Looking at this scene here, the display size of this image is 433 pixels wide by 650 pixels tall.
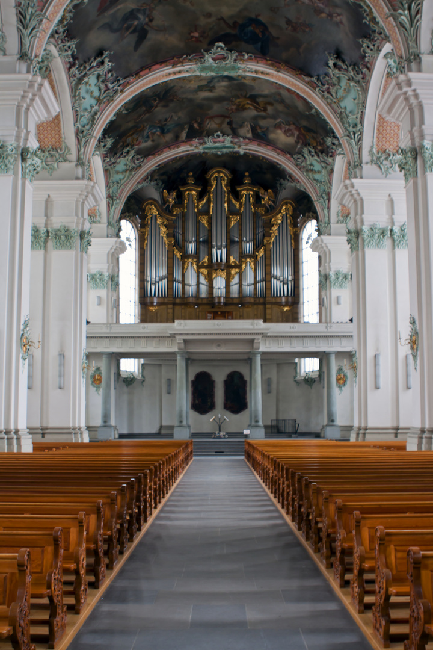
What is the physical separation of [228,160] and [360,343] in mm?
14831

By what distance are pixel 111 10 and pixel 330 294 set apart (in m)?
13.1

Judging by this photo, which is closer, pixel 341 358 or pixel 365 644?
pixel 365 644

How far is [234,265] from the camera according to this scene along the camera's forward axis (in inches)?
1126

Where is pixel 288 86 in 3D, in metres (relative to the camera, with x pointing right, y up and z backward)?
(2.13, 7.02, -18.58)

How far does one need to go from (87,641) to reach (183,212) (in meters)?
26.3

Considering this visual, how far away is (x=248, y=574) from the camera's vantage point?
5215 mm

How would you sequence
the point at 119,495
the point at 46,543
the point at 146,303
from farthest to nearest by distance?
the point at 146,303
the point at 119,495
the point at 46,543

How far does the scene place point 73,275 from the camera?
16.3m

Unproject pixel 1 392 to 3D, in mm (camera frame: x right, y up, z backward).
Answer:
(-3631, -1143, -10656)

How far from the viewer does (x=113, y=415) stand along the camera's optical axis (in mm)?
23734

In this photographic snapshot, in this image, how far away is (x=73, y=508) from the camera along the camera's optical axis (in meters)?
4.46

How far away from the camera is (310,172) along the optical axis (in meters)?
23.6

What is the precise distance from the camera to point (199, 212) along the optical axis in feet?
95.5

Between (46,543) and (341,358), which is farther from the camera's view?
(341,358)

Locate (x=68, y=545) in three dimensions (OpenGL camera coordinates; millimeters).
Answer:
(-967, -1438, -4117)

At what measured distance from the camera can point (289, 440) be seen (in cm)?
1841

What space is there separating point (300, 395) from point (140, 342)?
29.4 ft

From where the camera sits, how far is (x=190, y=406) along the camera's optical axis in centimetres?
2930

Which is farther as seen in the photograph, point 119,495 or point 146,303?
point 146,303

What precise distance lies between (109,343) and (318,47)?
12.1 meters

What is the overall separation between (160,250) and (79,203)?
11894 mm

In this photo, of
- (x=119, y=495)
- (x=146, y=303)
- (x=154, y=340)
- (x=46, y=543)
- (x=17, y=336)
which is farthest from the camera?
(x=146, y=303)
